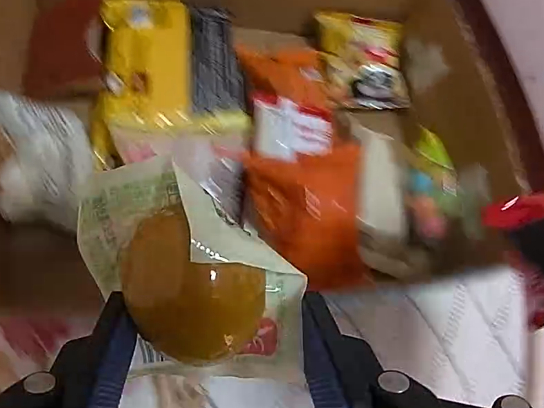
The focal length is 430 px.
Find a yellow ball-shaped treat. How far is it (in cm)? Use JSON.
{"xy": [196, 311], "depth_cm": 10.7}
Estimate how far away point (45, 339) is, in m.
0.250
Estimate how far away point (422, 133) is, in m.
0.304
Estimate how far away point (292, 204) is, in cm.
24.1
